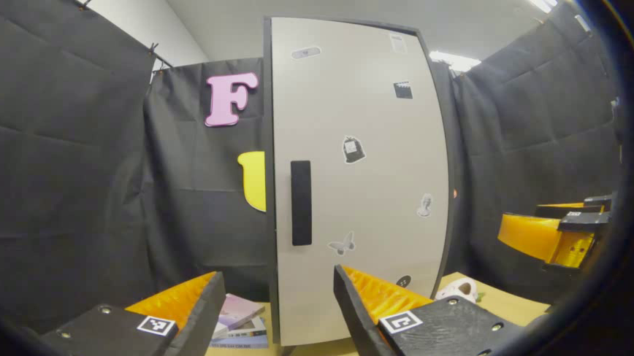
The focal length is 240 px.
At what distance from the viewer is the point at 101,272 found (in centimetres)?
50.6

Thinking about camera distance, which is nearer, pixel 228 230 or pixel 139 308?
pixel 139 308

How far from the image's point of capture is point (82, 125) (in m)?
0.536

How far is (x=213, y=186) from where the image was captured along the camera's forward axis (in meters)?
0.980

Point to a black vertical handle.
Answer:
(302, 203)

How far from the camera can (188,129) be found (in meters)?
0.990

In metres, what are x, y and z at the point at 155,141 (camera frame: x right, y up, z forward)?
(-0.771, 0.181, 0.921)

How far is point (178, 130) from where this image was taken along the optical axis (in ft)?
3.205

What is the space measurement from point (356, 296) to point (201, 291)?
83mm

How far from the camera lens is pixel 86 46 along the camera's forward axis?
0.472 metres

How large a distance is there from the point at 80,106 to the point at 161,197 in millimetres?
602

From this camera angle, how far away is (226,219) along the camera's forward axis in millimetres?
949

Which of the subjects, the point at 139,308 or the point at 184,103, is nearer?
the point at 139,308

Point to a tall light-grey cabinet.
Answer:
[361, 190]

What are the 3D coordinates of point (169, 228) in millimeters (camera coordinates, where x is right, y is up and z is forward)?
(-652, -288, 889)

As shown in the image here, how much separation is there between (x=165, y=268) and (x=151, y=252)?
107mm

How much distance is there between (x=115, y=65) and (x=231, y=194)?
3.164 feet

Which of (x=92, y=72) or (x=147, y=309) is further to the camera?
(x=92, y=72)

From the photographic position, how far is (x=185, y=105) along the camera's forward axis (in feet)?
3.358
